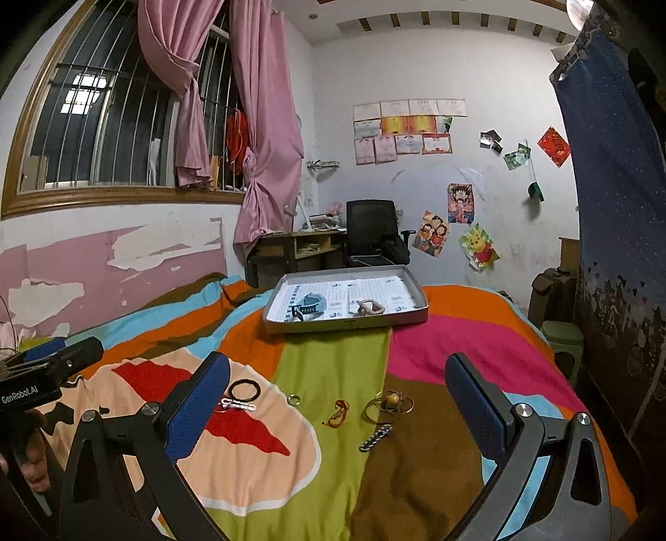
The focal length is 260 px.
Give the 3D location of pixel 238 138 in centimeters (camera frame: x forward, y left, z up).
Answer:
(144.8, 65.4, 96.2)

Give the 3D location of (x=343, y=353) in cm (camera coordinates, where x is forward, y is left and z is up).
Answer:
(48.4, -1.6, -14.0)

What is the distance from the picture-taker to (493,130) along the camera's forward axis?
1.778 meters

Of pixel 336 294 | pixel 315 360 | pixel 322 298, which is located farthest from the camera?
pixel 336 294

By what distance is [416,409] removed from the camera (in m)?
0.349

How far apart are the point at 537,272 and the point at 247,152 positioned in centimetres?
269.1

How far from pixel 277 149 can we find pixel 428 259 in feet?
5.407

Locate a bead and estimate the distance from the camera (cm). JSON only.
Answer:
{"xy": [392, 398], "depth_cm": 36.6}

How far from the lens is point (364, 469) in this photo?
247 mm

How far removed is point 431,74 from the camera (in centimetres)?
185.4

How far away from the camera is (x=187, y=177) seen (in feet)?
3.528

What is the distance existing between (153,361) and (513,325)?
835mm

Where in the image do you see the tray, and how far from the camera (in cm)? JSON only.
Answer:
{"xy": [346, 325], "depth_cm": 51.0}

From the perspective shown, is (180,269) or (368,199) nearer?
(180,269)

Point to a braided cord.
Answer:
(376, 438)

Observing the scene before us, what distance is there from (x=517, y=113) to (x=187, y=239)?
9.756ft

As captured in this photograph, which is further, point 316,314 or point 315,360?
point 316,314

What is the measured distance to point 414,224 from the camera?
2.290 m

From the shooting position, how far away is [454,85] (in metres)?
1.802

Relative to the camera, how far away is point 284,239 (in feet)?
4.819
